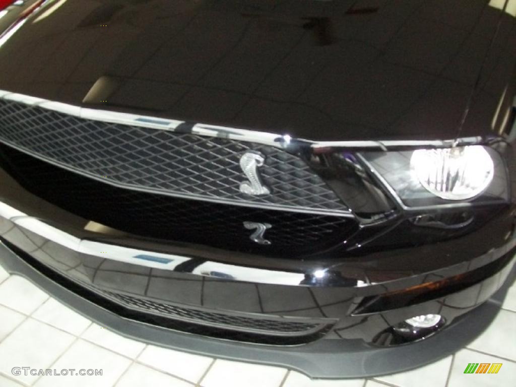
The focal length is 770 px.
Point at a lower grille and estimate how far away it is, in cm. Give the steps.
Pixel: (192, 315)
Edges: (4, 243), (319, 338)
Span in pixels = √((319 − 4)² + (338 − 243)²) = 329 px
Real span ≈ 93.7 cm
Depth = focal length × real span / span in pixels = 770 × 93.7 / 329 = 219.3 cm
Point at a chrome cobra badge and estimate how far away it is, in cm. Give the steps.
Pixel: (252, 174)
Edges: (250, 151), (255, 195)
Span in pixels = √((255 − 250)² + (195 − 151)²) = 44 px
Real span ≈ 10.7 cm
Depth = focal length × real span / span in pixels = 770 × 10.7 / 44 = 187.2 cm
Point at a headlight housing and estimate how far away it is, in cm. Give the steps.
Pixel: (441, 175)
Edges: (371, 171), (507, 179)
Span in pixels = √((507 − 371)² + (179 − 171)²) = 136 px
Real span ≈ 31.8 cm
Depth = focal length × real span / span in pixels = 770 × 31.8 / 136 = 180.0 cm
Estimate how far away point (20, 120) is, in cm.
217.2
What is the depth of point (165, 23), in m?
2.142
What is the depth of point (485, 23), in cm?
202.6
